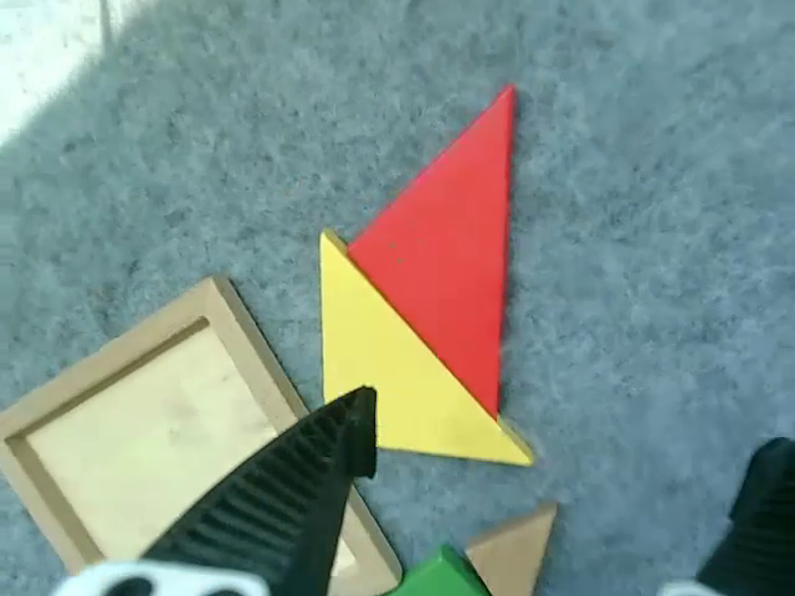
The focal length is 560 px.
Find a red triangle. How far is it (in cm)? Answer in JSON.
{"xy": [431, 251], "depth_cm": 16.9}
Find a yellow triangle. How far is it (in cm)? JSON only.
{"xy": [429, 415], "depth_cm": 17.6}
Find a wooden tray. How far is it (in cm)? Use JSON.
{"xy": [119, 443], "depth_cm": 20.9}
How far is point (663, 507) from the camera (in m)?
0.175
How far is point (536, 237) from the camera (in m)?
0.167
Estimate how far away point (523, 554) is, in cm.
17.8
